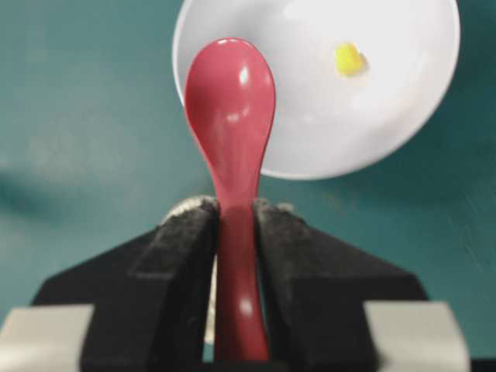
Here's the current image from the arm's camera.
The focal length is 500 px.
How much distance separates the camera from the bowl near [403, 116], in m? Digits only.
0.274
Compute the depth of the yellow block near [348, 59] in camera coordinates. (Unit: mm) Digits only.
303
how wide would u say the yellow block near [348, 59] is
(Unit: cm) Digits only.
1.6
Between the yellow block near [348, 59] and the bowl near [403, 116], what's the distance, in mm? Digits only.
54
